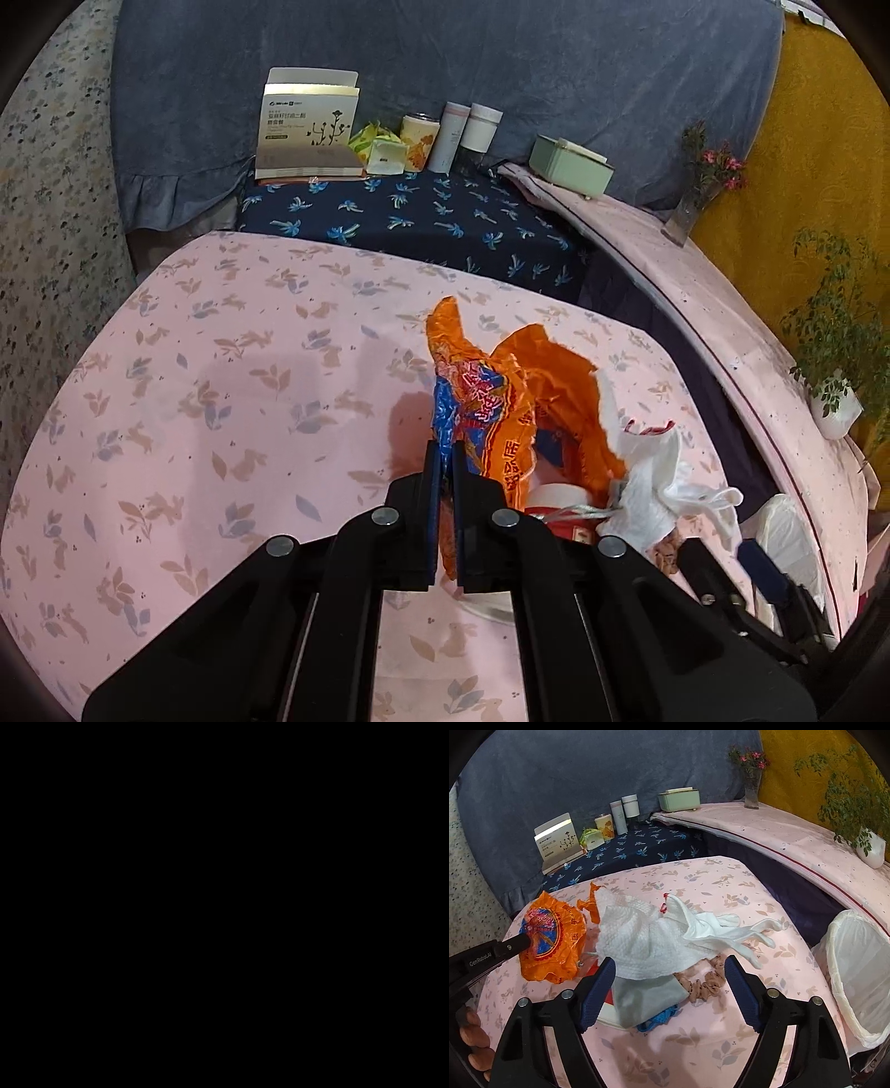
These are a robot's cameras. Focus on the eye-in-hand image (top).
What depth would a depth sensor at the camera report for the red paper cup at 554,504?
Approx. 17.0 centimetres.
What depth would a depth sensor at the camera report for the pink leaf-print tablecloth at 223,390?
Approx. 21.0 centimetres.
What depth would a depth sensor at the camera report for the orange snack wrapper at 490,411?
Approx. 14.0 centimetres.
